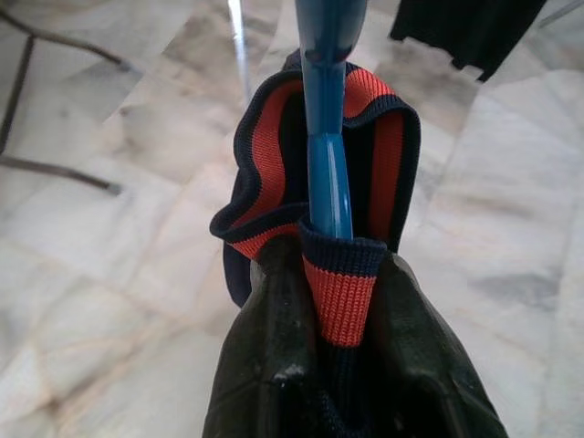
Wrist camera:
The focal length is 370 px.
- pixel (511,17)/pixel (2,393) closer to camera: pixel (2,393)
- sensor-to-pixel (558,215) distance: 913 mm
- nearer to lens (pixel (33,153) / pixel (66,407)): pixel (66,407)
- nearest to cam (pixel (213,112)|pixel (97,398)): pixel (97,398)
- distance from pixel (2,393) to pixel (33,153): 564 mm
